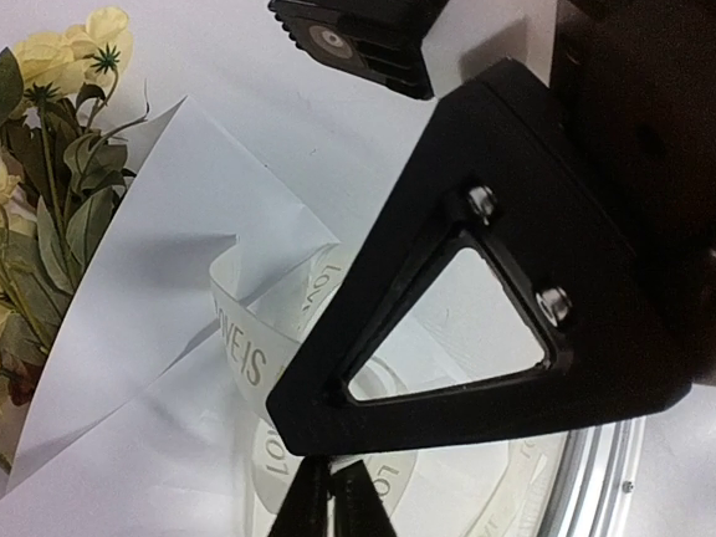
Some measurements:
Please determine how far apart the spot at pixel x=128, y=98 and the spot at pixel x=162, y=359 are. Give it in inches. Answer: Approx. 7.7 in.
From this vantage point, how far off is the spot at pixel x=162, y=359 in inches? Answer: Approx. 6.6 in.
Which would the camera see as farther away: the spot at pixel x=193, y=277 or the spot at pixel x=317, y=325? Answer: The spot at pixel x=193, y=277.
how far is it the spot at pixel x=66, y=96 to the spot at pixel x=317, y=325
Give it in inches. Answer: Approx. 8.6 in.
How far away does the spot at pixel x=568, y=506 sit from the point where this was shot in inches? Answer: Approx. 10.4 in.
Depth estimate for the spot at pixel x=195, y=165, please. Give it in inches. Answer: Approx. 8.0 in.
Depth of the spot at pixel x=66, y=96 from the viewer in inches? Answer: Approx. 7.4 in.
please estimate depth for the spot at pixel x=128, y=98
Give it in inches. Answer: Approx. 9.9 in.
